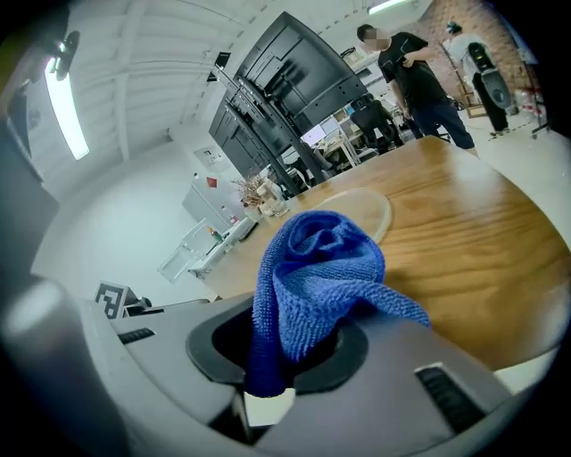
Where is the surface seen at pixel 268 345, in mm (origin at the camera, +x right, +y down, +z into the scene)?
(-8, 68, 62)

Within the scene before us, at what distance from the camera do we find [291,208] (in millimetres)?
615

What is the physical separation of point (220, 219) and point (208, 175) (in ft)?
2.215

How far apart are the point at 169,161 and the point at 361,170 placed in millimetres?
2750

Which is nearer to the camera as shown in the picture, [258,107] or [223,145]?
[258,107]

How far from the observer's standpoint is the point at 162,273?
110.2cm

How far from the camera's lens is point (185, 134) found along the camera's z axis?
194.7 centimetres

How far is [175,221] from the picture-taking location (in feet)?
5.615

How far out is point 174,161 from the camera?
1800 millimetres

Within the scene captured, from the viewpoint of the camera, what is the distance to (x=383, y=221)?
189 millimetres

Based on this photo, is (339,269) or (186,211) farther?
(186,211)

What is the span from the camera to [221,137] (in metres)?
1.068

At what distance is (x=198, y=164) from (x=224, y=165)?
492 mm

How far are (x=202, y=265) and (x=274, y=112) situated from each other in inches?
44.74

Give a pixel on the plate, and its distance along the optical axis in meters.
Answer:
(357,210), 0.260 meters

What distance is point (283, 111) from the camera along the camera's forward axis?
0.675m

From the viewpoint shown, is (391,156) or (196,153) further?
(196,153)

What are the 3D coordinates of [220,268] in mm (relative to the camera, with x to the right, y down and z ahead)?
(-305, 200, 608)

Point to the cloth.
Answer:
(312, 277)
